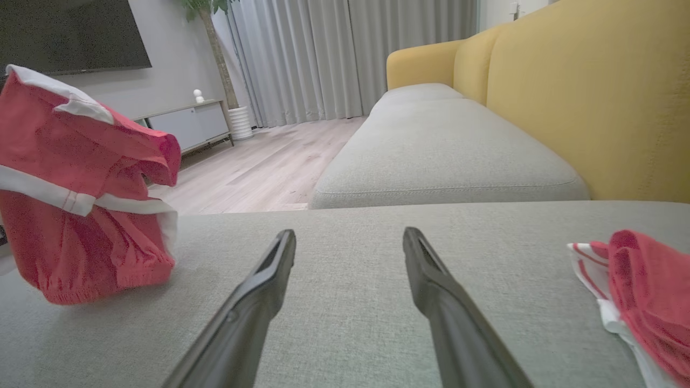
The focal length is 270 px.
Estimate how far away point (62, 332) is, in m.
0.243
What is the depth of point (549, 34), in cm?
67.1
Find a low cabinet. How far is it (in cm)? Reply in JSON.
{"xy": [188, 124], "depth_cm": 235.2}
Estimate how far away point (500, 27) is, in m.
1.260
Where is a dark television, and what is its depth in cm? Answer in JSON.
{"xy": [70, 32], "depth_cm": 168.9}
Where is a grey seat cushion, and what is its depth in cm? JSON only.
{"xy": [442, 157], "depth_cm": 57.5}
